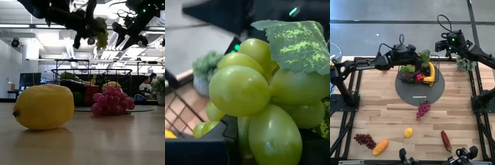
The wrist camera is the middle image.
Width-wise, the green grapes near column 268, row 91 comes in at 2.9 cm.
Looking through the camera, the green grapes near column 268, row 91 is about 6.8 cm away.
